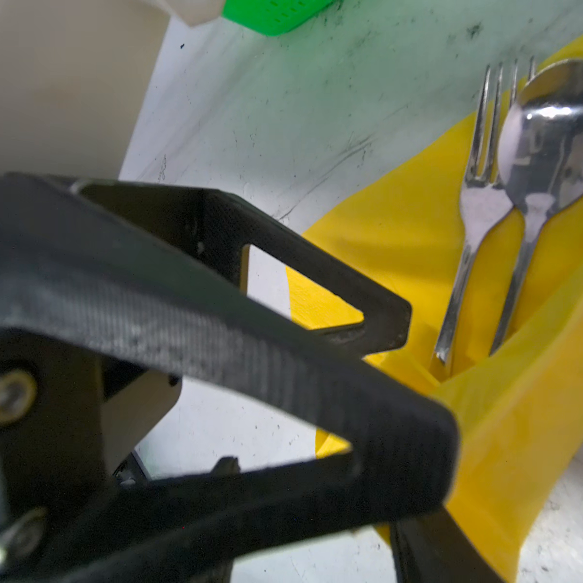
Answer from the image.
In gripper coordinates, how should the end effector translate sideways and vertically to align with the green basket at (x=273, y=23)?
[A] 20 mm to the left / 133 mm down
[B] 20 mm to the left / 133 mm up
B
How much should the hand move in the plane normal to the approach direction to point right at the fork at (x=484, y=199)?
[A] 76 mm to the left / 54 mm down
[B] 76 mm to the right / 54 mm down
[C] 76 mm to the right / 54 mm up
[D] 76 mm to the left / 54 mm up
C
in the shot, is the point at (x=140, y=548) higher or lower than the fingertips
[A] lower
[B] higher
A
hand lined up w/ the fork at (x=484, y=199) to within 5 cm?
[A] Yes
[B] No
B
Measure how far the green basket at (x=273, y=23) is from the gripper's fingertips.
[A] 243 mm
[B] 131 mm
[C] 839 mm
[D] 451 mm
A
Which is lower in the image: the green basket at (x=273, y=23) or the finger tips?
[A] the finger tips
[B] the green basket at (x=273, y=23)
A
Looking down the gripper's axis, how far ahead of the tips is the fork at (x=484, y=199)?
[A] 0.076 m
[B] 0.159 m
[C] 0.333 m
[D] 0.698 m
A
